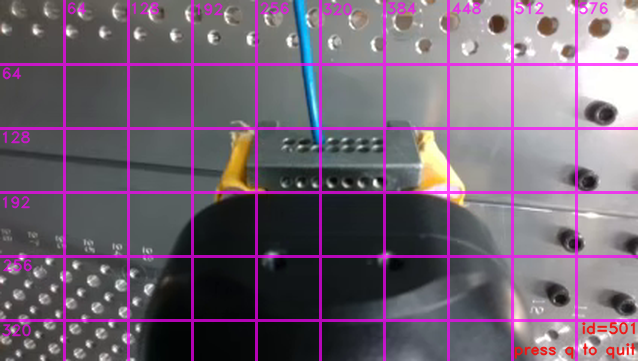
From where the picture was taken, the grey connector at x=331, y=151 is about 4.6 in away.
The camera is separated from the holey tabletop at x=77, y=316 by 11.8 in.
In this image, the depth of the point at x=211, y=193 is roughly 9.8 in.
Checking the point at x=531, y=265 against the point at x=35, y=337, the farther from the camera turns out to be the point at x=35, y=337.
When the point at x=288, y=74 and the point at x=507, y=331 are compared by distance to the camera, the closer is the point at x=507, y=331.
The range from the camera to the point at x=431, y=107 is 8.3 in.
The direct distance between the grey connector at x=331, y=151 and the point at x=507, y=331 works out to 2.5 in.
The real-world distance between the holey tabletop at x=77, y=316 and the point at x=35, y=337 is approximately 1.8 in.
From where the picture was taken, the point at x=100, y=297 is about 11.4 in away.
